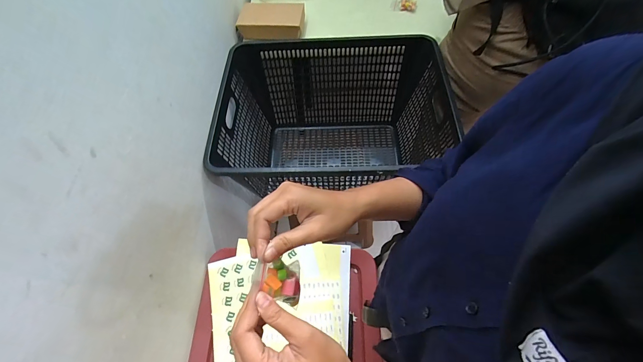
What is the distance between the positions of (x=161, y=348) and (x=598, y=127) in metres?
0.60

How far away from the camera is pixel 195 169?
56.7 cm

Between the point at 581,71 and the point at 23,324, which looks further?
the point at 23,324

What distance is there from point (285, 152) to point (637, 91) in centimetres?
87.6

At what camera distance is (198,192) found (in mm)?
585

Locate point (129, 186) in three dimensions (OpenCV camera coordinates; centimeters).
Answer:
(-26.7, 0.8, 38.7)

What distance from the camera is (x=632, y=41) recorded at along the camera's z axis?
0.594 feet

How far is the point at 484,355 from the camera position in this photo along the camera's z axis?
200mm

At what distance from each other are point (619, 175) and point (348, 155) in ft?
2.78

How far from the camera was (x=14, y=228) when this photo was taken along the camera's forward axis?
24.9cm

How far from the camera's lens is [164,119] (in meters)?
0.47

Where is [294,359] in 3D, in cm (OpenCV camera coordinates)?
(-2.0, 13.2, 20.7)

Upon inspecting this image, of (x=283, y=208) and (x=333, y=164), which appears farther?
(x=333, y=164)

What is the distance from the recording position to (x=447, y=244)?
0.844 feet

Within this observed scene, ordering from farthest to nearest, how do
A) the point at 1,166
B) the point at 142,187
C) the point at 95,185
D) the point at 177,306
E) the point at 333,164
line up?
the point at 333,164
the point at 177,306
the point at 142,187
the point at 95,185
the point at 1,166

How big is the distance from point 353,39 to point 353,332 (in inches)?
29.52

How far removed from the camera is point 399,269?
1.134ft

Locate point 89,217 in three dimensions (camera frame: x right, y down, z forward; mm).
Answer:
(-272, 42, 326)

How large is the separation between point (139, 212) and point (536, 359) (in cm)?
46.5

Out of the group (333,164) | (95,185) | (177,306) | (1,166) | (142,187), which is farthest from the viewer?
(333,164)

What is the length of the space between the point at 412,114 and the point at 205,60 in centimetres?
60.6

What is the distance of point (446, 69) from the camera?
0.73m

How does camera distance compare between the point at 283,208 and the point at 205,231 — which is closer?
the point at 283,208
